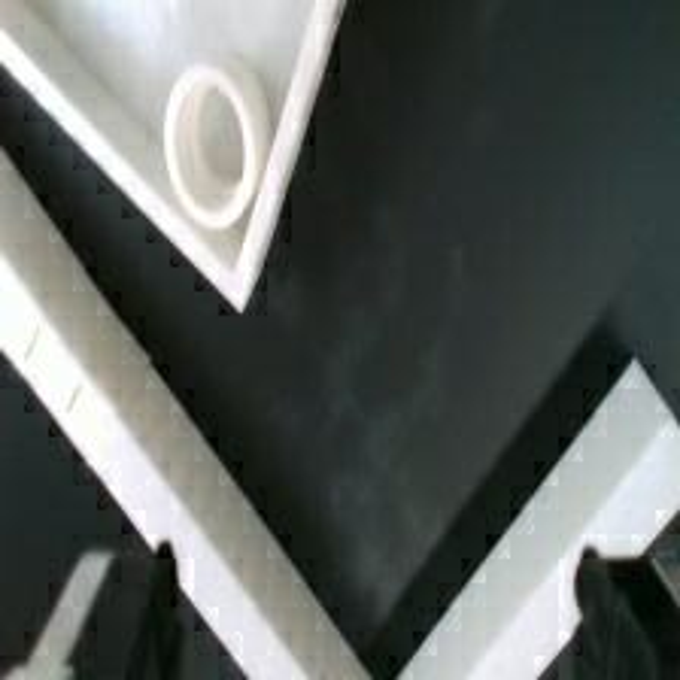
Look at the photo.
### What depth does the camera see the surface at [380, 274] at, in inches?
Roughly 7.9 inches

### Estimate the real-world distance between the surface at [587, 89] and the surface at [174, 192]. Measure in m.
Roughly 0.156 meters

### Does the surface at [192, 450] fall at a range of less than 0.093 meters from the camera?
Nope

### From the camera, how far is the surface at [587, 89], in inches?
Roughly 7.1 inches

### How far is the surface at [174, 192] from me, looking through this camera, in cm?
Roughly 18.1 centimeters

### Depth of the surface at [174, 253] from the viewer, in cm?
Roughly 20.8 centimeters

